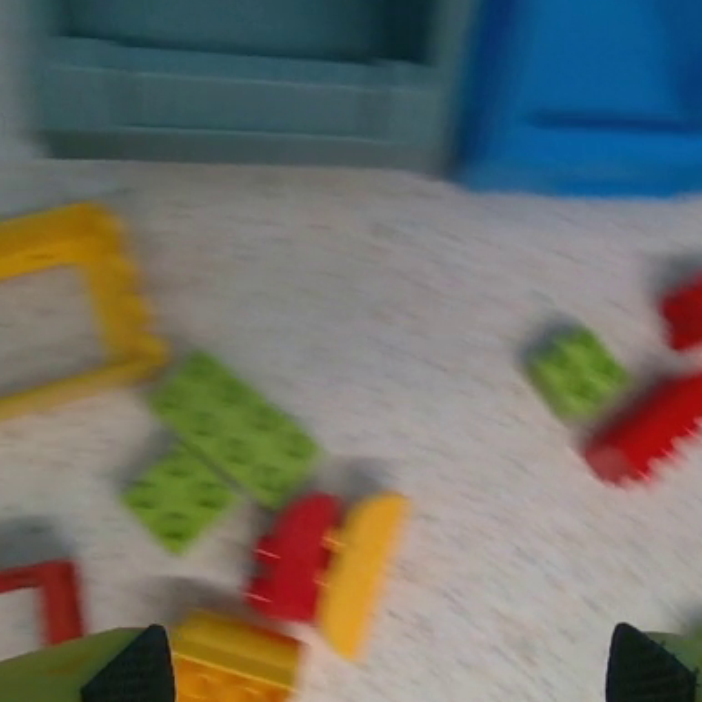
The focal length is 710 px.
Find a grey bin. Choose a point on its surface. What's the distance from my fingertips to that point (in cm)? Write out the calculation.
Where the fingertips would meet: pixel (391, 666), depth ≈ 9.3 cm
Grey bin: pixel (186, 66), depth ≈ 24.5 cm
Forward = object depth - fingertip depth = 24.5 - 9.3 = 15.2 cm
Right of the fingertips ≈ -6.9 cm
Down from the fingertips ≈ -15.3 cm
Distance = √(forward² + right² + down²) = √(15.2² + (-6.9)² + (-15.3)²) = 22.6 cm
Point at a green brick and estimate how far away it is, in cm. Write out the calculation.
Location: (210, 408)
Opposite edges: (169, 376), (302, 482)
Size in the image = √((302 - 169)² + (482 - 376)²) = 170 px
Actual size ≈ 6.5 cm
Distance = focal length · actual size / size in the image = 710 · 6.5 / 170 = 27.1 cm
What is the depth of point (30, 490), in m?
0.266
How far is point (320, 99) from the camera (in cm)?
26.0
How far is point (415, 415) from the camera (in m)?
0.309
